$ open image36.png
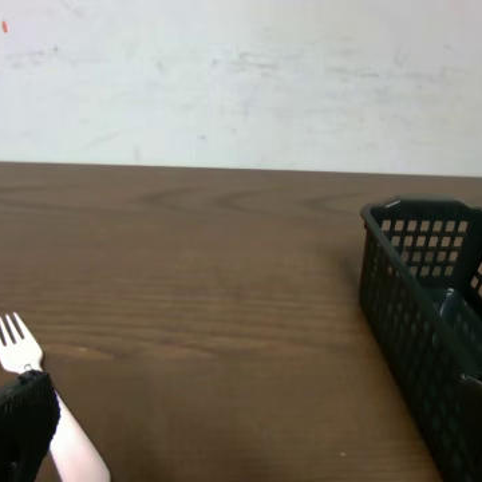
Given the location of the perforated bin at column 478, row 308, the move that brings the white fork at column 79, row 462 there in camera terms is 295 millimetres right, 65 millimetres up and 138 millimetres forward.
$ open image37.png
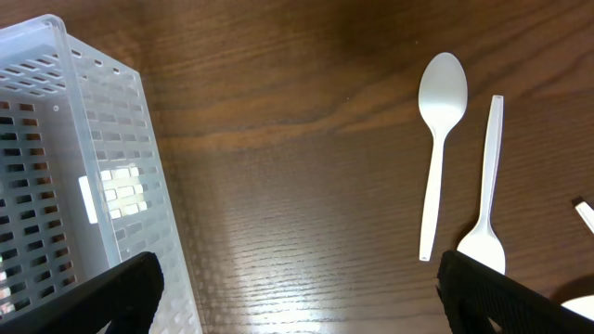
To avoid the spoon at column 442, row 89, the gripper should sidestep left.
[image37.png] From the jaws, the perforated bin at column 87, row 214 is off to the left as seen in the photo.
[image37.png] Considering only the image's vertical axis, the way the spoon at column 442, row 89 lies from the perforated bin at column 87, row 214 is up.
